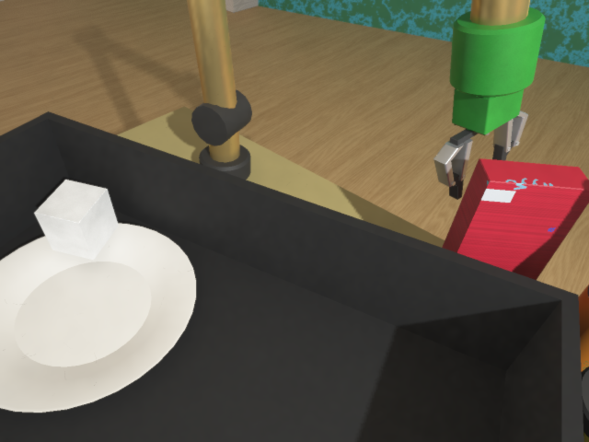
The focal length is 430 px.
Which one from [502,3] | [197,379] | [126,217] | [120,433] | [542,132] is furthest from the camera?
[542,132]

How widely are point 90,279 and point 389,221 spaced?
0.385m

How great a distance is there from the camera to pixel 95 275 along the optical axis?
48.4 centimetres

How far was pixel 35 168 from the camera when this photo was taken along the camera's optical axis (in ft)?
1.709

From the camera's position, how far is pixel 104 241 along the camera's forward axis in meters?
0.500

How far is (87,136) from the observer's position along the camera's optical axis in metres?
0.500

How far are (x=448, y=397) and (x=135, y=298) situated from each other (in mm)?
335

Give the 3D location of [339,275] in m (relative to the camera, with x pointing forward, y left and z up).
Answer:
(0.454, -0.047, -0.058)

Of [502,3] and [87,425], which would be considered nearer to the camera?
[502,3]

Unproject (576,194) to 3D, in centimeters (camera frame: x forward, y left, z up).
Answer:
(36.4, -24.1, 2.2)

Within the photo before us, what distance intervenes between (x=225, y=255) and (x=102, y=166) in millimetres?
186

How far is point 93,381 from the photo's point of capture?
1.260 ft

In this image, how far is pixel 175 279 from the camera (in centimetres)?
47.5

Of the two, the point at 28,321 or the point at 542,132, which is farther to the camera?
the point at 542,132

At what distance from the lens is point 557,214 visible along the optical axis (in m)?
0.379

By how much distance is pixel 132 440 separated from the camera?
36.2 centimetres

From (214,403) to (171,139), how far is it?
1.523 feet
